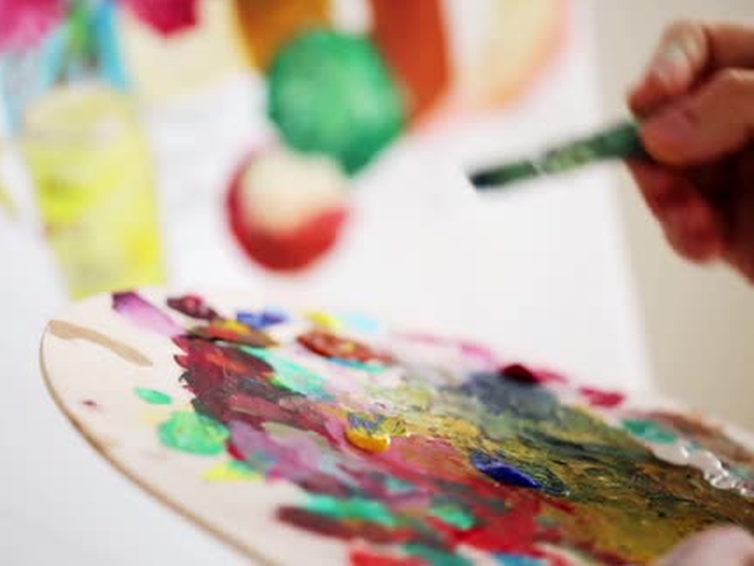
Determine whether the paintbrush is narrower than 0.83 inches.
Answer: Yes.
